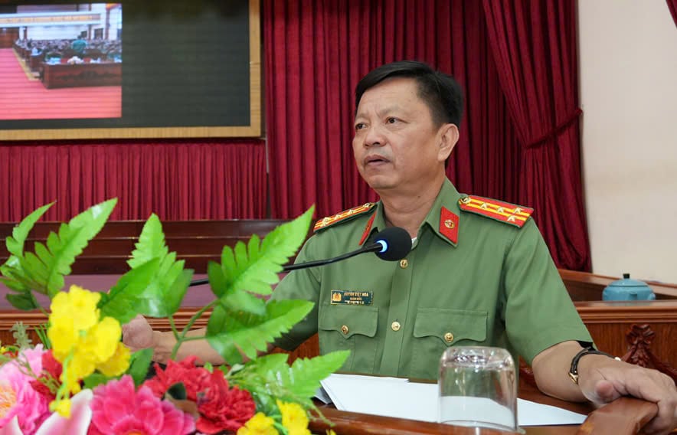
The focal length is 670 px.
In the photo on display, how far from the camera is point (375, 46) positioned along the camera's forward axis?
564 centimetres

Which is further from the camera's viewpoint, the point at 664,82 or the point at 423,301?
the point at 664,82

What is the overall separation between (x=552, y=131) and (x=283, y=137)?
2.22 metres

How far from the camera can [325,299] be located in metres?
1.44

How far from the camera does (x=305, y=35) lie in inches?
222

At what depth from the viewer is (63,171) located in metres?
5.74

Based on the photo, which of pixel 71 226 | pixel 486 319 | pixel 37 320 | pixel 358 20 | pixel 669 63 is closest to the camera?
pixel 71 226

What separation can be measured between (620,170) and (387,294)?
2.77m

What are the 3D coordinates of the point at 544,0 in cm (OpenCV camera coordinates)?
(145, -153, 471)

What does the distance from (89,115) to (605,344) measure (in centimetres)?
477

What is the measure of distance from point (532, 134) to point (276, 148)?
2162 millimetres

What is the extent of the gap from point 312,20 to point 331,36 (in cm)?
21

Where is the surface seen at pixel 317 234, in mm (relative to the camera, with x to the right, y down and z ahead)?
(-50, 41, 1568)

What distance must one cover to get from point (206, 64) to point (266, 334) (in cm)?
548

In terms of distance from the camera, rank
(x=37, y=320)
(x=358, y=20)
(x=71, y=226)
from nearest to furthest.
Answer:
(x=71, y=226) < (x=37, y=320) < (x=358, y=20)

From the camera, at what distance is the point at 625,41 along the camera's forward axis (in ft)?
11.5

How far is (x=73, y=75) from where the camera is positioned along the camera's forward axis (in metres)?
5.68

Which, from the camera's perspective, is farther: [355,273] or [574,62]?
[574,62]

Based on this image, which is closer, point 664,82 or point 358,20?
point 664,82

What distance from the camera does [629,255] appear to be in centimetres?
357

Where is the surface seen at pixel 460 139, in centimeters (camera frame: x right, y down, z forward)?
(100, -64, 545)

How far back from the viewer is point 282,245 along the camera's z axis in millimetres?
450

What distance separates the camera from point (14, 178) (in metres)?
5.75
